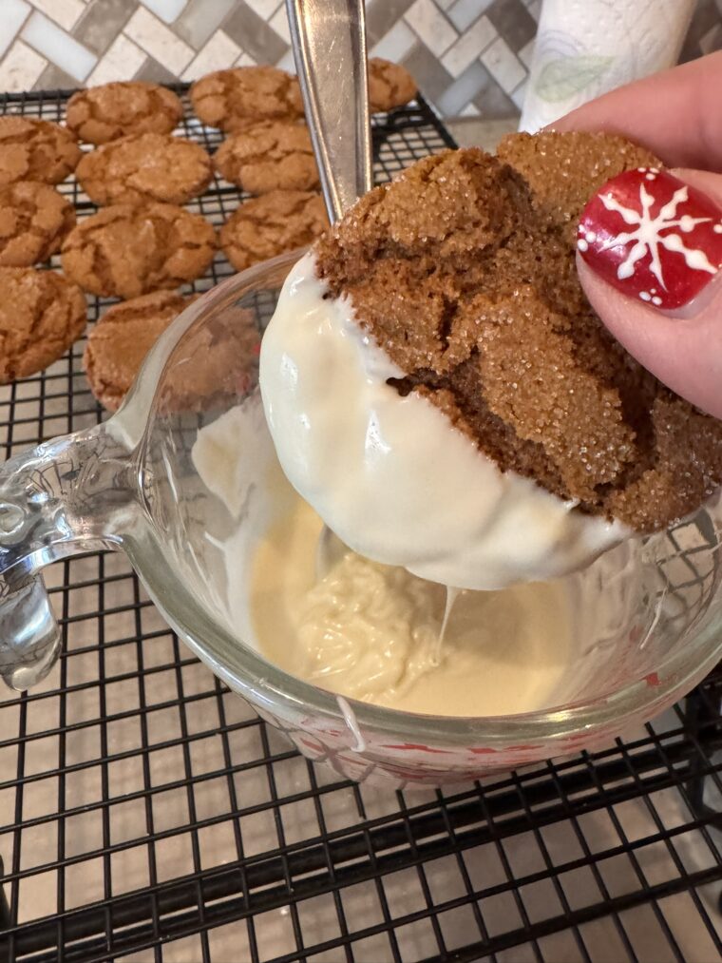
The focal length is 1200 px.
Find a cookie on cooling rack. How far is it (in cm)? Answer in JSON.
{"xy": [183, 368], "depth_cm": 44.8}
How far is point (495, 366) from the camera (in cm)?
36.1
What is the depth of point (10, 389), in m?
0.60
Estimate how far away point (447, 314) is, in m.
0.37
